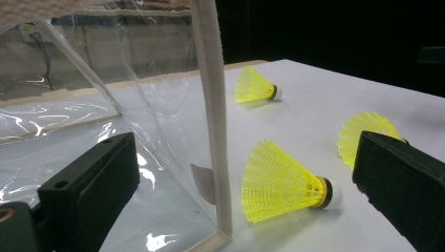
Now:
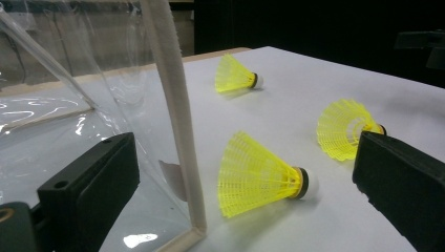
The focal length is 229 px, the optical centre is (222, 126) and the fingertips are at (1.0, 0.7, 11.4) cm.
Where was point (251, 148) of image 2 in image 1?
[275, 156]
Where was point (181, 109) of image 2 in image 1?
[218, 116]
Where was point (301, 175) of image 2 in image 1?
[325, 185]
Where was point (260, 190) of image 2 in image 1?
[284, 198]
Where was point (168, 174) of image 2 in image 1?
[198, 178]
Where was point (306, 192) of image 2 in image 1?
[330, 202]
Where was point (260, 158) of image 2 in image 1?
[284, 166]
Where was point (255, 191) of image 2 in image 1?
[279, 199]
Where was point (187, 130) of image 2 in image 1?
[222, 135]
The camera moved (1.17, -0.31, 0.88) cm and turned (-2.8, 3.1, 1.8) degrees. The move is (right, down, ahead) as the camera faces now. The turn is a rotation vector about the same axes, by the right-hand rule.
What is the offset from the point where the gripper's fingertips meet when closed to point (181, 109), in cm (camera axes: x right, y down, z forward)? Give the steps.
Match in image 1: (218, 116)
Lens distortion: small
With the camera's turn undone = (218, 116) rotated by (2.8, -3.1, -1.8) degrees = (205, 105)
Disparity in x = 205 - 181 = 24 px
Pixels from centre = 205 - 222 = -17 px
Depth = (focal length * move right - pixels from centre * move ahead) / disparity = (229 * 1.17 - (-17) * 0.88) / 24 = (267.93 - (-14.96)) / 24 = 282.89 / 24 = 11.8 cm
Right of the camera = (x - centre x) * depth / focal length = (181 - 222) * 11.8 / 229 = -2.1 cm
Down from the camera = (y - centre y) * depth / focal length = (109 - 126) * 11.8 / 229 = -0.9 cm
Offset = (right, down, depth) - fingertips = (-2.1, -0.9, 11.8) - (1.0, 0.7, 11.4) = (-3.1, -1.6, 0.4) cm
Between the fingers? maybe
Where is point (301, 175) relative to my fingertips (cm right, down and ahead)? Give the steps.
Match in image 1: (325, 185)
Lens distortion: small
With the camera's turn undone = (325, 185) rotated by (2.8, -3.1, -1.8) degrees = (311, 169)
Disparity in x = 311 - 301 = 10 px
Pixels from centre = 311 - 222 = 89 px
Depth = (focal length * move right - pixels from centre * move ahead) / disparity = (229 * 1.17 - 89 * 0.88) / 10 = (267.93 - 78.32) / 10 = 189.61 / 10 = 19.0 cm
Right of the camera = (x - centre x) * depth / focal length = (301 - 222) * 19.0 / 229 = 6.6 cm
Down from the camera = (y - centre y) * depth / focal length = (175 - 126) * 19.0 / 229 = 4.1 cm
Offset = (right, down, depth) - fingertips = (6.6, 4.1, 19.0) - (1.0, 0.7, 11.4) = (5.6, 3.4, 7.6) cm
Between the fingers? no
